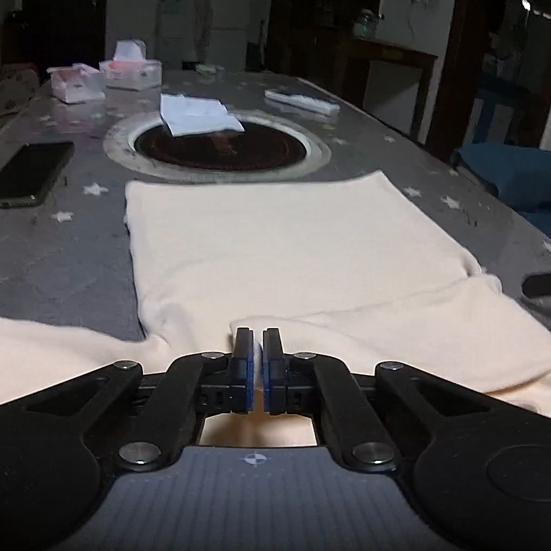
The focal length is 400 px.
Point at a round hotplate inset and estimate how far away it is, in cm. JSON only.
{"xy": [274, 149], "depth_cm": 54.0}
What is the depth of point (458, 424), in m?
0.063
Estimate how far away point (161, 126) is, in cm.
58.7
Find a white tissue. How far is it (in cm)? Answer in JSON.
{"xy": [187, 115], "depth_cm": 61.9}
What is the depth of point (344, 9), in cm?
322.2
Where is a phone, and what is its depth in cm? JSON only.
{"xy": [25, 181], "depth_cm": 36.7}
